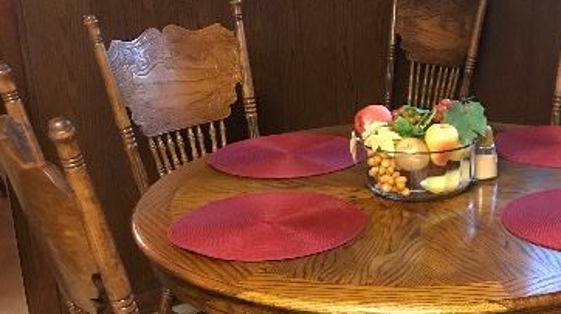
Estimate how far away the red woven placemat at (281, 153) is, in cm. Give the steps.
Opposite edges: (209, 164), (350, 146)
True size ≈ 34.8 cm
Apparent size = sqrt((350 - 209)^2 + (164 - 146)^2) = 142 px
Focal length ≈ 880 px
Depth = focal length * true size / apparent size = 880 * 34.8 / 142 = 215.7 cm
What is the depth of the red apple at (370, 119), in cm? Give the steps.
Opposite edges: (353, 128), (390, 111)
True size ≈ 8.9 cm
Apparent size = sqrt((390 - 353)^2 + (128 - 111)^2) = 41 px
Depth = focal length * true size / apparent size = 880 * 8.9 / 41 = 191.0 cm
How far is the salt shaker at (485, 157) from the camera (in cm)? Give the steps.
Opposite edges: (488, 126), (487, 181)
True size ≈ 12.4 cm
Apparent size = sqrt((488 - 487)^2 + (181 - 126)^2) = 55 px
Depth = focal length * true size / apparent size = 880 * 12.4 / 55 = 198.4 cm
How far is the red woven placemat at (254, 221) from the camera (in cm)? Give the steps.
Opposite edges: (167, 234), (365, 220)
True size ≈ 38.4 cm
Apparent size = sqrt((365 - 167)^2 + (234 - 220)^2) = 198 px
Depth = focal length * true size / apparent size = 880 * 38.4 / 198 = 170.7 cm
